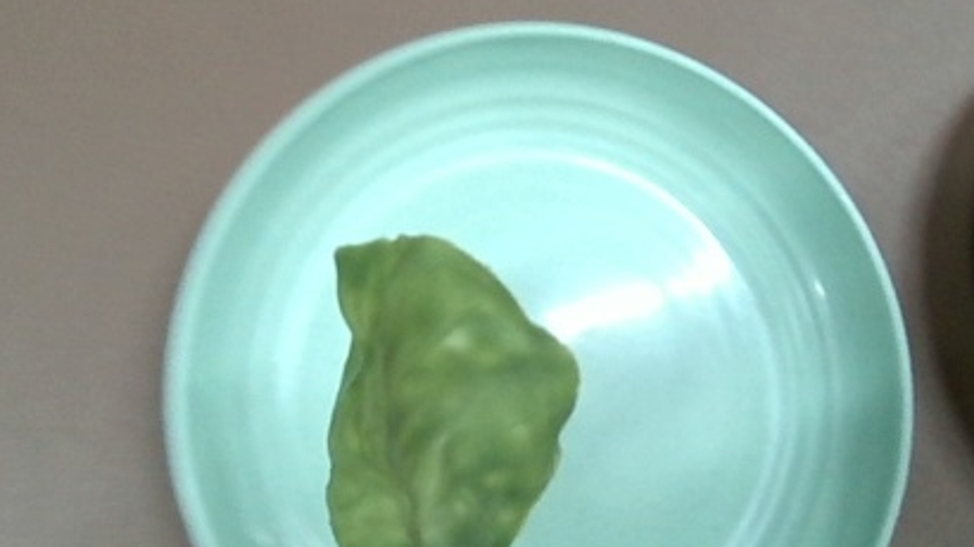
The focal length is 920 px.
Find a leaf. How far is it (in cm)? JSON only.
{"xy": [452, 417], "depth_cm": 14.9}
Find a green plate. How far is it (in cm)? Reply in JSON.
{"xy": [751, 443], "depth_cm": 26.9}
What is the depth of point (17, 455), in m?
0.24
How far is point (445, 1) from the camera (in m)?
0.28
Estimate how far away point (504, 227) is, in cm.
26.9
